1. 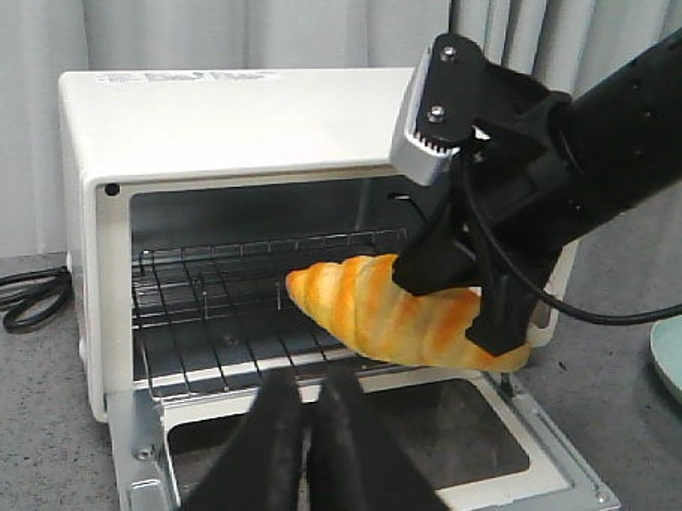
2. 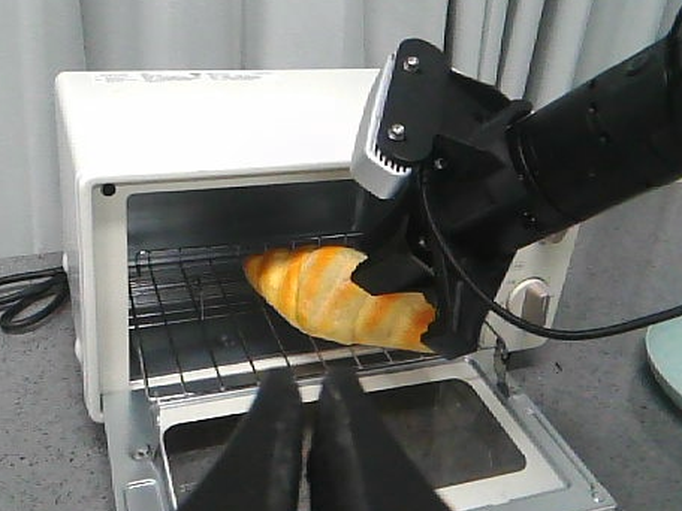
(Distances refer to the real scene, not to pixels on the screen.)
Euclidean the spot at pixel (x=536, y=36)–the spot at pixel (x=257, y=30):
36 centimeters
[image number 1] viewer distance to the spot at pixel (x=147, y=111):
49 centimeters
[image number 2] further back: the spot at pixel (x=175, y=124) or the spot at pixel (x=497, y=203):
the spot at pixel (x=175, y=124)
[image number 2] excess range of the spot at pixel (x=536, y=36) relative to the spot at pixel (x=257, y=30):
17 centimeters
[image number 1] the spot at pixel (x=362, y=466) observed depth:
8 centimeters
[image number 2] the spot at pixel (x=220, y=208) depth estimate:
60 centimeters
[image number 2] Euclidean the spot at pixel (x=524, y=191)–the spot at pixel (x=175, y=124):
25 centimeters
